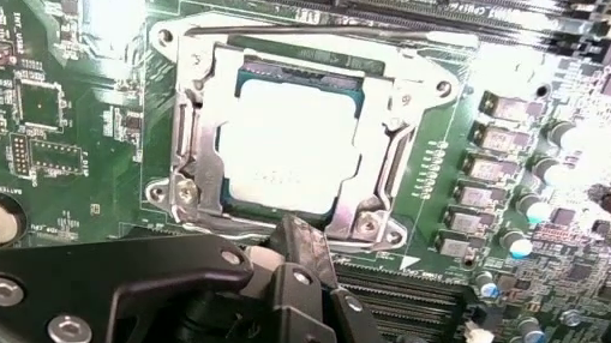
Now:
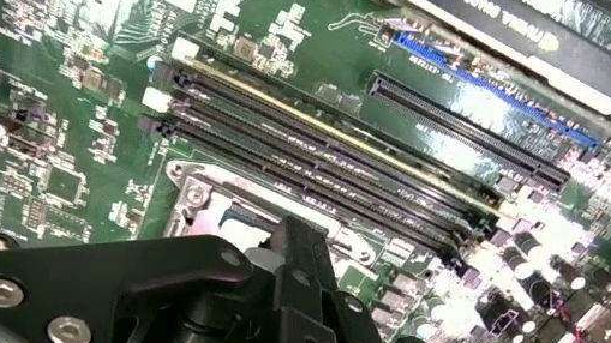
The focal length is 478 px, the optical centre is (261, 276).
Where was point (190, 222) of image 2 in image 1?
[199, 105]
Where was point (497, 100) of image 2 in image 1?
out of view
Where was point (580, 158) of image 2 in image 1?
out of view
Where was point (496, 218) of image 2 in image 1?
out of view
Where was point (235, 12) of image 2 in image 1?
out of view
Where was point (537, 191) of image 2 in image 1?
out of view
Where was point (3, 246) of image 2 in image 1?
out of view
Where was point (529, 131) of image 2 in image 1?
out of view
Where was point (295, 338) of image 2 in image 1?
on the gripper
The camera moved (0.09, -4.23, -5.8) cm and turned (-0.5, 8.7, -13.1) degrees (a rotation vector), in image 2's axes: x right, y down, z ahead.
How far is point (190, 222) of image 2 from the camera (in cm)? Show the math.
Same point in image 1: (199, 105)
Lens distortion: small
Without the rotation = (199, 105) rotated by (0.5, -8.7, 13.1) degrees = (166, 78)
Shift in y = 78 - 222 = -144 px
Pixels from centre = 78 - 276 = -198 px
Depth = (focal length × move down - pixels from centre × move ahead) / shift = (478 × (-4.23) - (-198) × (-5.8)) / (-144) = (-2021.94 - 1148.4) / (-144) = -3170.34 / (-144) = 22.0 cm
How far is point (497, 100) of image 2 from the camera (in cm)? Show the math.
Same point in image 1: out of view, so can't triangulate
Depth by eye ≈ 18.7 cm
